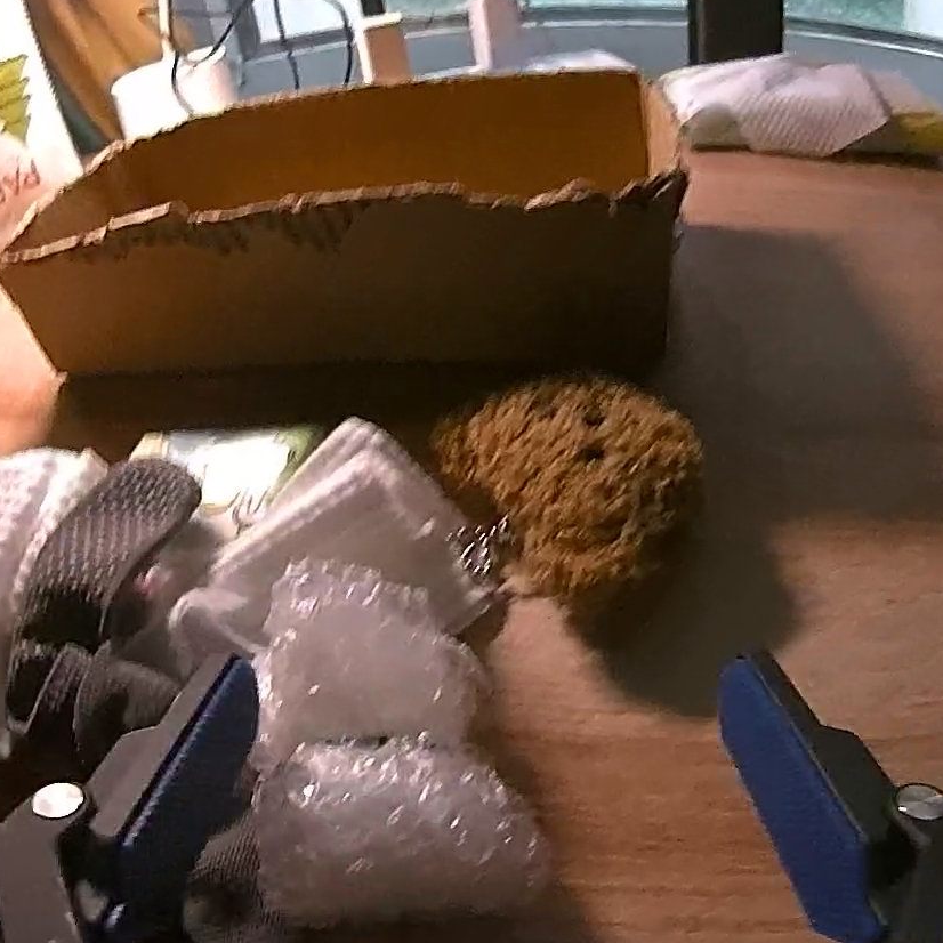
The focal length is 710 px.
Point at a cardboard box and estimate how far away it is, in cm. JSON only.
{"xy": [482, 216], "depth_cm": 18.5}
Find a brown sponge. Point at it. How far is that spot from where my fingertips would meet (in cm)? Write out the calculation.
Where the fingertips would meet: pixel (493, 658), depth: about 12.9 cm
Brown sponge: pixel (589, 468), depth: about 16.1 cm
Forward = object depth - fingertip depth = 16.1 - 12.9 = 3.2 cm
Right of the fingertips: about 2.2 cm
Down from the fingertips: about -3.5 cm
Straight-line distance = sqrt(forward^2 + right^2 + down^2) = sqrt(3.2^2 + 2.2^2 + (-3.5)^2) = 5.2 cm
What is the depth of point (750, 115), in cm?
33.4
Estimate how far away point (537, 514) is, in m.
0.163
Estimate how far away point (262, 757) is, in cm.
11.8
